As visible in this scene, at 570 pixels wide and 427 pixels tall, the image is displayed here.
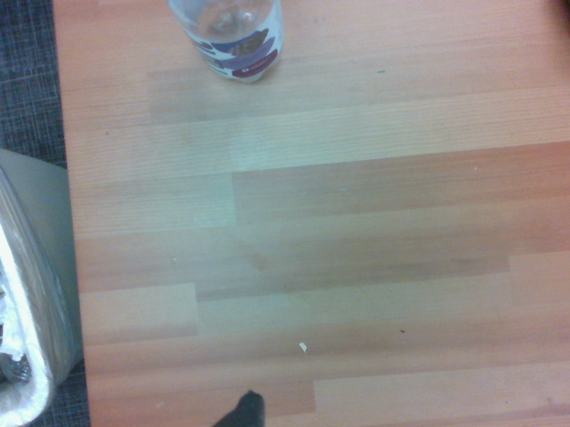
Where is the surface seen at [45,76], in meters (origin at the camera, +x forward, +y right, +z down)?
(0.928, -0.409, -0.224)

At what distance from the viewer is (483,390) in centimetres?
43.3

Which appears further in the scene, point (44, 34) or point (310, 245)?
point (44, 34)

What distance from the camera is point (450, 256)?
1.428 feet

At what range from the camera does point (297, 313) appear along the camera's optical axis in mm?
437

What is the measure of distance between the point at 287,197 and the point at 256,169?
0.110ft

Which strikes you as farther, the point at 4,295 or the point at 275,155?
the point at 4,295

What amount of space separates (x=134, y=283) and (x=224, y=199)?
0.328 feet

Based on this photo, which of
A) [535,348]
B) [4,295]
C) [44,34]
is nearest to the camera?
[535,348]

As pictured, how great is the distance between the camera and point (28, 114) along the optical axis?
927mm

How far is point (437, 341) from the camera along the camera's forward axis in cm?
43.4

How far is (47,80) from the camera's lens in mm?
928

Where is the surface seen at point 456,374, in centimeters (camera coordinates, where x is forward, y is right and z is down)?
(43.4, 13.6, 13.2)

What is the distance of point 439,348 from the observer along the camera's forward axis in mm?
434

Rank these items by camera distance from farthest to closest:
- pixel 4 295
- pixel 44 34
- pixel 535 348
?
1. pixel 44 34
2. pixel 4 295
3. pixel 535 348

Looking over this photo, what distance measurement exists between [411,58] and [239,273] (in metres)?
0.223

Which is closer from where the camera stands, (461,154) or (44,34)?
(461,154)

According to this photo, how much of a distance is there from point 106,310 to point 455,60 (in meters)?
0.346

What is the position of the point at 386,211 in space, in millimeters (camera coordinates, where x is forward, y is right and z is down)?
(437, 81, 2)

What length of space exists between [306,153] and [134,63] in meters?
0.159

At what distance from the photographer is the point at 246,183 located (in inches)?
17.31

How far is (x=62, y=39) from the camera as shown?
1.458 feet

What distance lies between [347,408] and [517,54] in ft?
1.032
